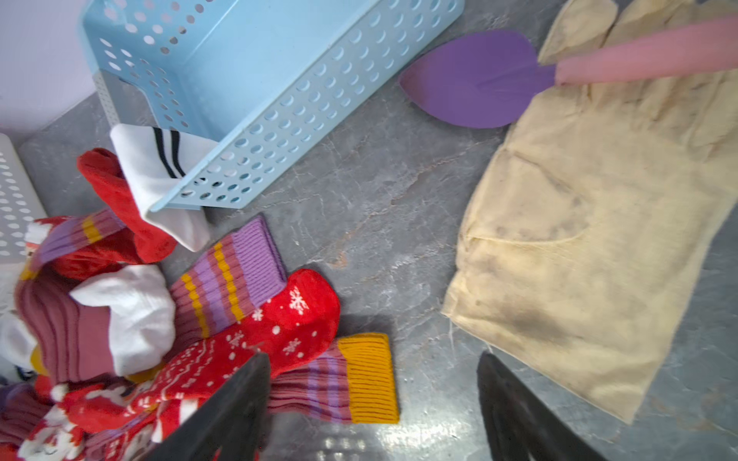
Q: Operator check: the pink handle left or right of TCP?
A) left B) right
A: B
Q: Gripper needs to go left or right to reach the beige glove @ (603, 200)?
A) left B) right
A: B
Q: Which direction, left or right, aligns the end effector with the blue basket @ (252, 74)?
A) left B) right
A: A
Q: From the fingertips, how far forward (along the gripper axis) is the blue basket?
A) 16.3 inches B) 27.8 inches C) 9.5 inches D) 5.6 inches
A: C
Q: Would a 7 inches advance of the TCP along its approach vector fall short of the beige glove?
A) No B) Yes
A: A
Q: Is the pink handle beyond where the jaws end up after a 2 inches advance along their pointing direction?
A) No B) Yes
A: B
